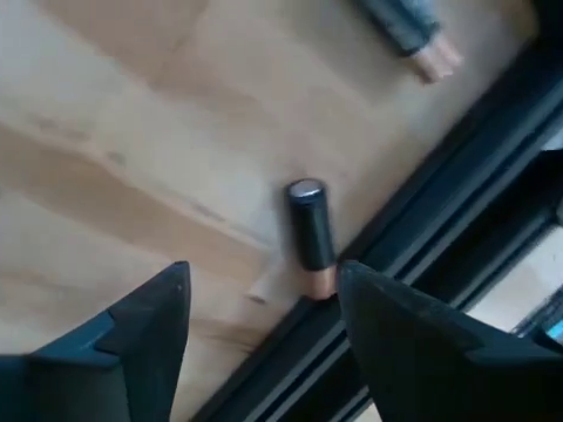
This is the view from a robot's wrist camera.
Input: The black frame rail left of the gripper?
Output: no
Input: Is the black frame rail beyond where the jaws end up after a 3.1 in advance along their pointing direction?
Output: no
